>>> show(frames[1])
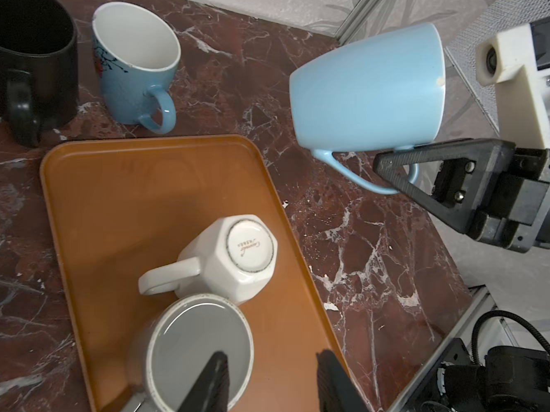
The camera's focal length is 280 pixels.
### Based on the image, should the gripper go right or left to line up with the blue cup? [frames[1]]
right

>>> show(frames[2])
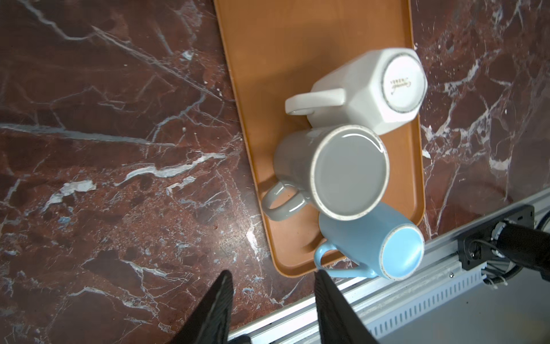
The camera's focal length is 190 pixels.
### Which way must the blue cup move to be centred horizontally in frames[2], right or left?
left

